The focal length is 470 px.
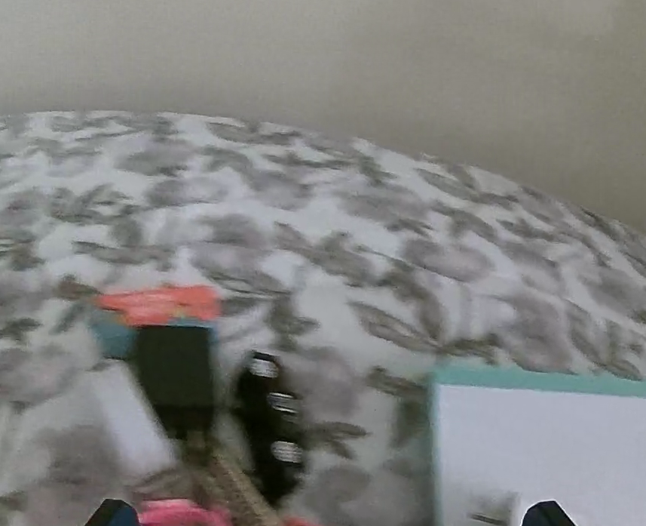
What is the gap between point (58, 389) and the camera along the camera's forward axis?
8.87 inches

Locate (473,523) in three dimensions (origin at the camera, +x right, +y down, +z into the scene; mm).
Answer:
(75, 122, 190)

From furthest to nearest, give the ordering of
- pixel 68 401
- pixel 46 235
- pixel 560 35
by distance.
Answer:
1. pixel 560 35
2. pixel 46 235
3. pixel 68 401

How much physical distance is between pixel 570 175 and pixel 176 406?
470mm

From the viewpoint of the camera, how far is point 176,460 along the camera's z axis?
19.8cm

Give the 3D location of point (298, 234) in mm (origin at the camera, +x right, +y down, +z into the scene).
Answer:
(-18, -21, 338)

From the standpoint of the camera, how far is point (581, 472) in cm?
21.5

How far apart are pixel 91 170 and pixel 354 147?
9.82 inches

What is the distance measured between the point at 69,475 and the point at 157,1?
0.48 meters

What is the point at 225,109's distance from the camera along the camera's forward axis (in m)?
0.50

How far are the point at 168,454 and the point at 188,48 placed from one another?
44.3 cm

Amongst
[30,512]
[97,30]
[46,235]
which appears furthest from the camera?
[97,30]

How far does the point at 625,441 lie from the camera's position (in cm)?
23.1

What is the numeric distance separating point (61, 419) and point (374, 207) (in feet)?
0.89

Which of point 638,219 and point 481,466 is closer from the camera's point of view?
point 481,466

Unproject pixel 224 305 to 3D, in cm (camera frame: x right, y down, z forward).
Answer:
(-6.1, 2.5, 28.2)

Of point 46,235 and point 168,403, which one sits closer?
point 168,403

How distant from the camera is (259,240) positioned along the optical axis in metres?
0.33

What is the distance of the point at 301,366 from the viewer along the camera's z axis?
254 mm

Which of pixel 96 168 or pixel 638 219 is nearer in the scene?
pixel 96 168

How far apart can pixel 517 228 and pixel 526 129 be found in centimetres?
14.3

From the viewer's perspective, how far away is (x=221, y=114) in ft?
1.67

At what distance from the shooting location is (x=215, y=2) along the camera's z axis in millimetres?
434
